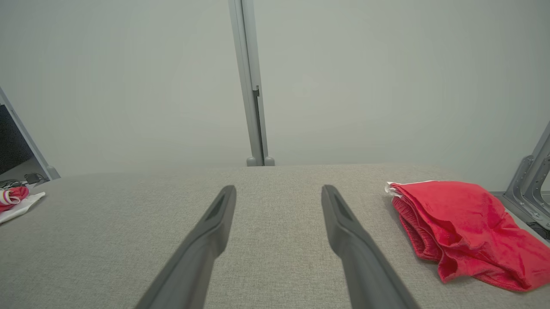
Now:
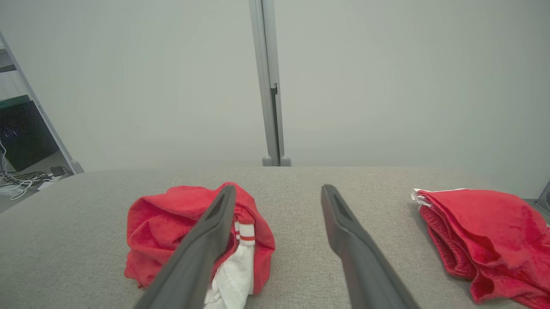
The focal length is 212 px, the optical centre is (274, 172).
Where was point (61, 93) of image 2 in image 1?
[36, 97]
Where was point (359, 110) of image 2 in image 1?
[338, 111]
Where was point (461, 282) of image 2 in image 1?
[429, 265]
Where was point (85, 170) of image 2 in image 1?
[61, 175]
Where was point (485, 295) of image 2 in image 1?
[450, 275]
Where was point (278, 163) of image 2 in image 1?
[262, 163]
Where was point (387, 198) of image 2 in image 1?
[363, 192]
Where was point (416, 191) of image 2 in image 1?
[389, 184]
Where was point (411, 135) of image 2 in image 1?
[388, 134]
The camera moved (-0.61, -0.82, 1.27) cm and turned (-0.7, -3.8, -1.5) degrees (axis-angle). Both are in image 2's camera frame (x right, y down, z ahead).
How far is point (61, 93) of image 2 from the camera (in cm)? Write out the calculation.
In image 1: (36, 97)
Lens distortion: too large to triangulate
Estimated depth: about 83.4 cm
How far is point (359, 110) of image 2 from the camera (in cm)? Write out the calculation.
In image 1: (338, 111)
Lens distortion: small
Corrected for the turn = (338, 111) rotated by (0.7, 3.8, 1.5) degrees = (356, 109)
Disparity in x = 356 - 359 = -3 px, too small to triangulate
Estimated depth: about 68.5 cm
